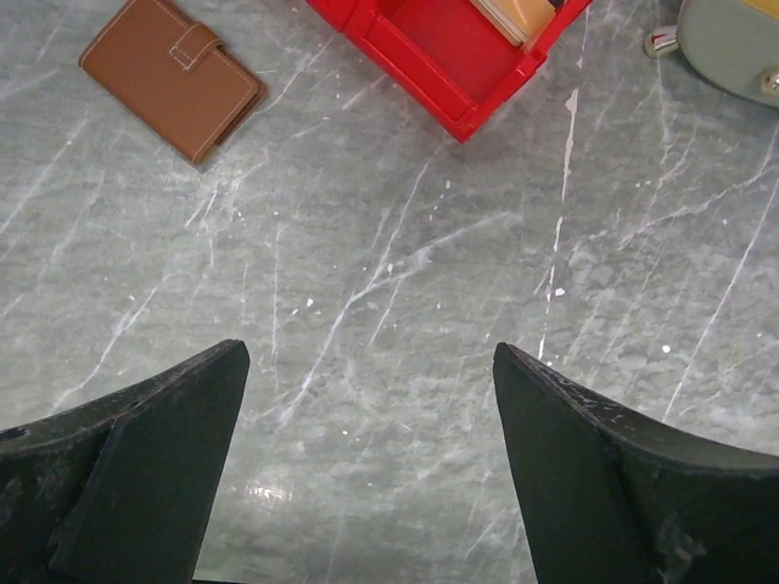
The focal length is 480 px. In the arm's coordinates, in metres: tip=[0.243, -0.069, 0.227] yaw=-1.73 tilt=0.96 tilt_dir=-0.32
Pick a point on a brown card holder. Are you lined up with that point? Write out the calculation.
Brown card holder: pixel (163, 63)
Going straight down, the gripper lands at: (335, 339)
Error right in the picture ≈ -0.123 m
Error up in the picture ≈ 0.193 m
Picture right, in the arm's axes = (cos(yaw), sin(yaw)) = (cos(-1.73), sin(-1.73)) = (-0.159, -0.987)
Picture up, in the arm's axes = (-sin(yaw), cos(yaw)) = (0.987, -0.159)
Move = error right × picture right + error up × picture up = -0.123 × (-0.159, -0.987) + 0.193 × (0.987, -0.159) = (0.210, 0.091) m
New position = tip + move = (0.243, -0.069) + (0.210, 0.091) = (0.453, 0.022) m
Length of the move = √(0.210² + 0.091²) = 0.229 m
Lined up (within 0.02 m)? 0.229 ≥ 0.02, so no
